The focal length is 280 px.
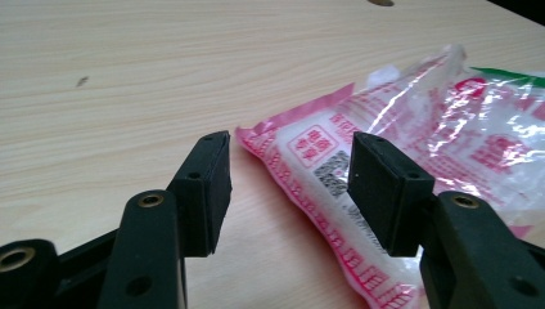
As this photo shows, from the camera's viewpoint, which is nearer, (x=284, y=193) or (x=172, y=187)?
(x=172, y=187)

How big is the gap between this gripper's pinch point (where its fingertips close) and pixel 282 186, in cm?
6.7

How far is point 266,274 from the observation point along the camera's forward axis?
0.152 meters

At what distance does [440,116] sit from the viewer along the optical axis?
0.650 ft

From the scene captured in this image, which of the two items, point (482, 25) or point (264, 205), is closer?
point (264, 205)

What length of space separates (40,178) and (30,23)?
0.220m

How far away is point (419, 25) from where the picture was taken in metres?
0.417

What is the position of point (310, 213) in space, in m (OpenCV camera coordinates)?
(0.023, 0.035, 0.169)

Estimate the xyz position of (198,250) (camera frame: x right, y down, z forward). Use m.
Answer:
(-0.022, 0.028, 0.082)

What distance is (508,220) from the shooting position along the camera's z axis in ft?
0.499

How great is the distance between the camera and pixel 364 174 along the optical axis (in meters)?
0.096

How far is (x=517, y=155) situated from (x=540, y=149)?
1.3 cm

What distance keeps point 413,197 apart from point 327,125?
0.352 ft

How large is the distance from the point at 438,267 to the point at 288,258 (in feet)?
0.334

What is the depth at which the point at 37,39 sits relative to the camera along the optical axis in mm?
274

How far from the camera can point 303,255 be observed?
162mm

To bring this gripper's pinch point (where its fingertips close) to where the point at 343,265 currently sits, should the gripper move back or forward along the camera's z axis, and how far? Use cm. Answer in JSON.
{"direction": "forward", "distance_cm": 3.7}

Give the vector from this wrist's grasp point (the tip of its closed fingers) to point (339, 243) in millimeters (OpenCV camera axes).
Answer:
(27, 47, 42)

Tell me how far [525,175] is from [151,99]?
269 mm

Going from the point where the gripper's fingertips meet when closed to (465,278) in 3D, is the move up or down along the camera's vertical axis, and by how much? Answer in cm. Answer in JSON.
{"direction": "down", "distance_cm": 2.2}

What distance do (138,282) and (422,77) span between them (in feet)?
0.662

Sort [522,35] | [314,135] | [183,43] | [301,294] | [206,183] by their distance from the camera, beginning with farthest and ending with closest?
[522,35] → [183,43] → [314,135] → [301,294] → [206,183]

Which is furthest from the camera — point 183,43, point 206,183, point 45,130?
point 183,43

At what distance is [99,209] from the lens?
166 millimetres

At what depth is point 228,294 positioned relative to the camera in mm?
144

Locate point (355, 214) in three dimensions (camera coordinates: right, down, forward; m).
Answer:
(0.044, 0.032, 0.148)
